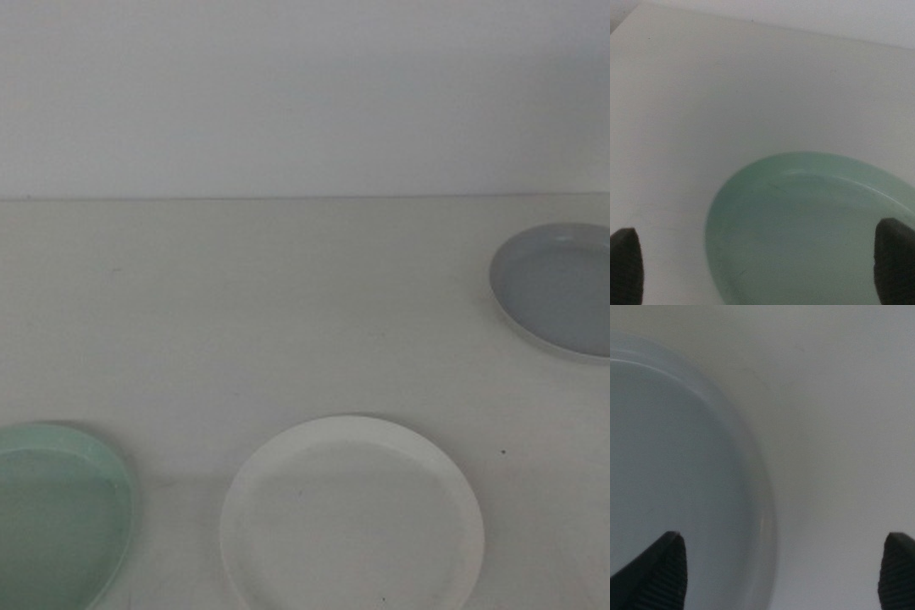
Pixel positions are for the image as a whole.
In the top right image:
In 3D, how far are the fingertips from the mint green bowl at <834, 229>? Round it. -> 18 centimeters in a straight line.
